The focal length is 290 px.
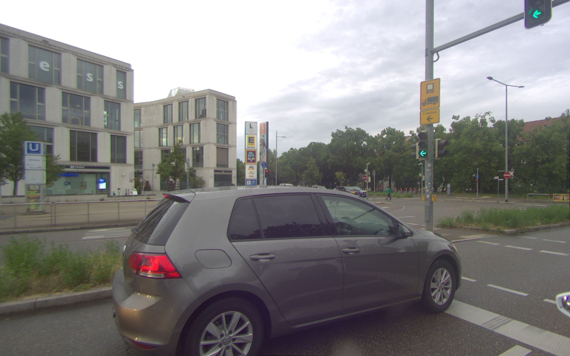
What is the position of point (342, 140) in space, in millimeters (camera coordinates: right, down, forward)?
(11501, -7887, 60728)

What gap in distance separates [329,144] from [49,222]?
180 feet

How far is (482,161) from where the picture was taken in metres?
46.6

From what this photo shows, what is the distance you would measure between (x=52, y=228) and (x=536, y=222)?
1798 centimetres

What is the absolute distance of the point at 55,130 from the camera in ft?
103

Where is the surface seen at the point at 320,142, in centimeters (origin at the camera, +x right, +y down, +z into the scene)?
(823, -898, 7231)

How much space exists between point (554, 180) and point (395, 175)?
2321cm

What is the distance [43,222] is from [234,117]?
1689 inches

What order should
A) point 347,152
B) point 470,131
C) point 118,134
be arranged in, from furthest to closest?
1. point 347,152
2. point 470,131
3. point 118,134

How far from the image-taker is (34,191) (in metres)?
15.8

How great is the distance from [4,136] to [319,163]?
55.4 m

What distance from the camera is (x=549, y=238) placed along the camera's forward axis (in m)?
8.48

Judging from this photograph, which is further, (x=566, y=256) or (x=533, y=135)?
(x=533, y=135)

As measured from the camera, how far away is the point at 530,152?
41216 millimetres

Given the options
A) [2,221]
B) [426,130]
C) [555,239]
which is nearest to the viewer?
[555,239]

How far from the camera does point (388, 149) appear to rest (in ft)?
203

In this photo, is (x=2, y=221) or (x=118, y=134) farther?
(x=118, y=134)

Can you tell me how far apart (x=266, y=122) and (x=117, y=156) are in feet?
63.6

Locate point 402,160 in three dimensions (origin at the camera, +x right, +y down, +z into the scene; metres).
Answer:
(22.98, -3.80, 58.43)

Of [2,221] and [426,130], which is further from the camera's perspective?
[426,130]

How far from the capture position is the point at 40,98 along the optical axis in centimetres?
3343

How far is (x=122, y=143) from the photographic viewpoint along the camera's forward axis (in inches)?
1488

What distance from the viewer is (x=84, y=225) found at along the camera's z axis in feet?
37.8
